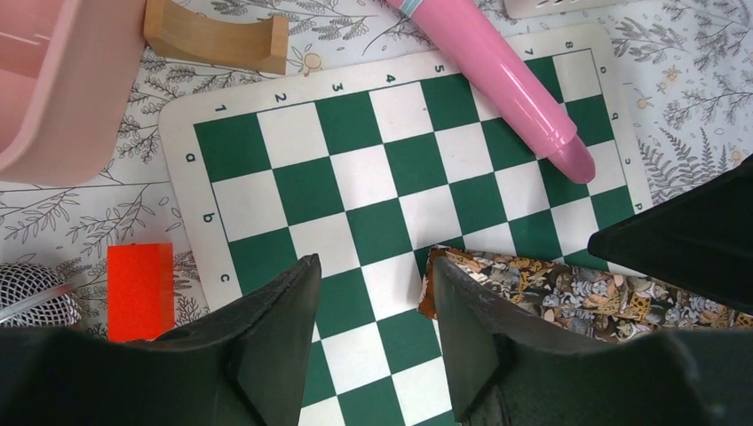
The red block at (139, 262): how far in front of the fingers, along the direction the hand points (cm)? 2.6 cm.
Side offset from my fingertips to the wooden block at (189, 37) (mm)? Left 106 mm.
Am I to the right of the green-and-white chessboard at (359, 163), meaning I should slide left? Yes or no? Yes.
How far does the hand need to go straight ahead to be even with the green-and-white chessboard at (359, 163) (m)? 0.106 m.
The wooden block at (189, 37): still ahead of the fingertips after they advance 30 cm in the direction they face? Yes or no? No.
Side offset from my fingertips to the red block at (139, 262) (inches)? Left 4.8 in.
